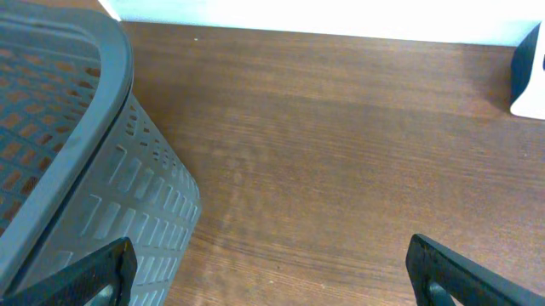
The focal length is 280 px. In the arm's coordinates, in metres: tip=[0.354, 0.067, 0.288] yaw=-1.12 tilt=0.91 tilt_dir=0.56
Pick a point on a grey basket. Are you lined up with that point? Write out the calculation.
Grey basket: at (69, 153)
Where the gripper would land if lowered straight down: (302, 275)
Offset right in the picture ≈ -0.106 m
Offset up in the picture ≈ 0.049 m
Picture right, in the arm's axes = (cos(yaw), sin(yaw)) = (cos(-1.12), sin(-1.12)) = (0.436, -0.900)
Picture up, in the arm's axes = (-sin(yaw), cos(yaw)) = (0.900, 0.436)
Move = offset right * picture right + offset up * picture up = -0.106 * (0.436, -0.900) + 0.049 * (0.900, 0.436) = (-0.002, 0.117) m
New position = tip + move = (0.354, 0.067) + (-0.002, 0.117) = (0.352, 0.184) m
Length of the move = sqrt((-0.002)^2 + 0.117^2) = 0.117 m
Lined up (within 0.02 m)? 0.117 >= 0.02, so no
